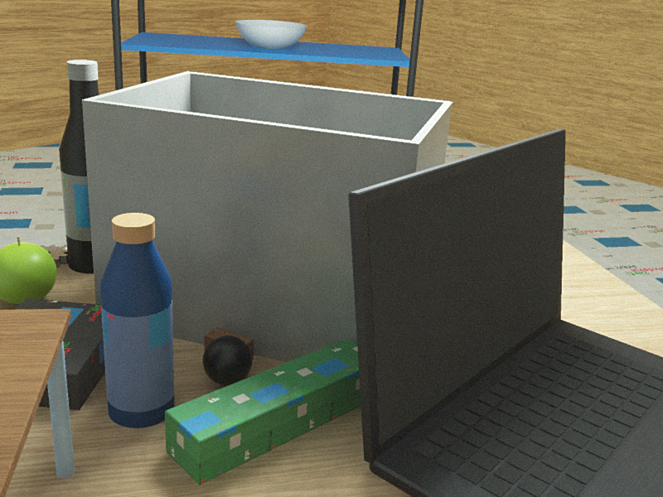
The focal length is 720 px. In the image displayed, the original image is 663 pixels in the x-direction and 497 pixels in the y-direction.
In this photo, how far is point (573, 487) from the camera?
20.01 inches

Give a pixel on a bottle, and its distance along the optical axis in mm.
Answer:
(137, 325), 526 mm

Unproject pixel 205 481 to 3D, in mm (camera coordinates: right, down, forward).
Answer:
(-89, 165, 507)

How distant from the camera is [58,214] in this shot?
2784 millimetres

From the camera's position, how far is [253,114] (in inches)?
31.33

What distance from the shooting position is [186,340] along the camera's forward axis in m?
0.688

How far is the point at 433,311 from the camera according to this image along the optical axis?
1.830ft

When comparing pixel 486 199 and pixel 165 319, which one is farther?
pixel 486 199

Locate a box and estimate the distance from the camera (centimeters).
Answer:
(263, 411), 52.7 centimeters

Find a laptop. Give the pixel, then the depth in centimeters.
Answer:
(491, 340), 64.1 centimeters

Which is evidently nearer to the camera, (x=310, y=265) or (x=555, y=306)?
(x=310, y=265)

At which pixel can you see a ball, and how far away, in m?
(227, 359), 0.599 m

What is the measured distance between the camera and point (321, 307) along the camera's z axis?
63.3 cm

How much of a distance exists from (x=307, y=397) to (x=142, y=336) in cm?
13.2

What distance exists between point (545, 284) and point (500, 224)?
12.5 centimetres

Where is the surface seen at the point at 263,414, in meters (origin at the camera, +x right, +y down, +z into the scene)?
(-0.050, 0.122, 0.525)

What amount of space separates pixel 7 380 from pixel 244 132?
0.281 meters

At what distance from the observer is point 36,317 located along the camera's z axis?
0.467m

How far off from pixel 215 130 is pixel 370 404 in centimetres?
26.2

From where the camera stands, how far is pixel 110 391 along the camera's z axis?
0.556m

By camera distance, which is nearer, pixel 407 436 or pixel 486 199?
pixel 407 436
